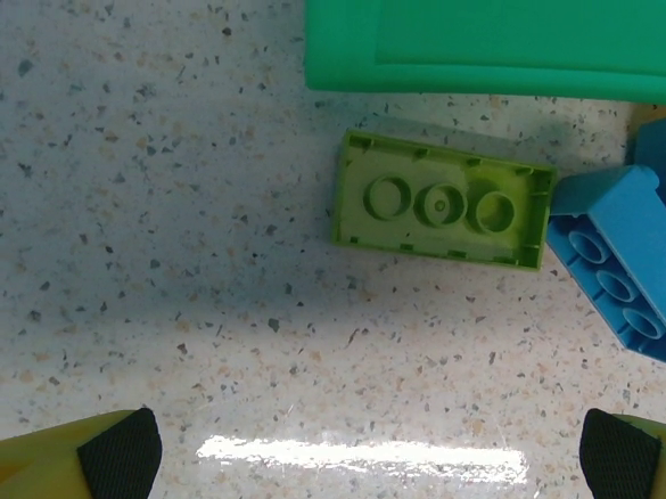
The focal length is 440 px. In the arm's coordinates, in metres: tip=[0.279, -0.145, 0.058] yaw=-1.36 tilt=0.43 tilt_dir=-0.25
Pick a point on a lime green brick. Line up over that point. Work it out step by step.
Lime green brick: pixel (442, 199)
Spot straight below the gripper: (340, 367)
Offset right in the image ≈ 0.030 m
Offset up in the image ≈ 0.053 m
Image right, in the arm's axes = (cos(yaw), sin(yaw)) = (cos(-1.36), sin(-1.36)) = (0.209, -0.978)
Image up, in the arm's axes = (-sin(yaw), cos(yaw)) = (0.978, 0.209)
Move = offset right × image right + offset up × image up = 0.030 × (0.209, -0.978) + 0.053 × (0.978, 0.209) = (0.058, -0.018) m
Goal = tip + move = (0.279, -0.145) + (0.058, -0.018) = (0.337, -0.163) m
Length of the move = √(0.058² + (-0.018)²) = 0.061 m
Lined up already (within 0.02 m)? 0.061 ≥ 0.02, so no
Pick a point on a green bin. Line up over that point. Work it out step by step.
Green bin: pixel (512, 46)
Spot straight below the gripper: (340, 367)
Offset right in the image ≈ 0.036 m
Offset up in the image ≈ 0.086 m
Image right, in the arm's axes = (cos(yaw), sin(yaw)) = (cos(-1.36), sin(-1.36)) = (0.209, -0.978)
Image up, in the arm's axes = (-sin(yaw), cos(yaw)) = (0.978, 0.209)
Move = offset right × image right + offset up × image up = 0.036 × (0.209, -0.978) + 0.086 × (0.978, 0.209) = (0.092, -0.017) m
Goal = tip + move = (0.279, -0.145) + (0.092, -0.017) = (0.371, -0.162) m
Length of the move = √(0.092² + (-0.017)²) = 0.094 m
Lined up already (within 0.02 m)? 0.094 ≥ 0.02, so no
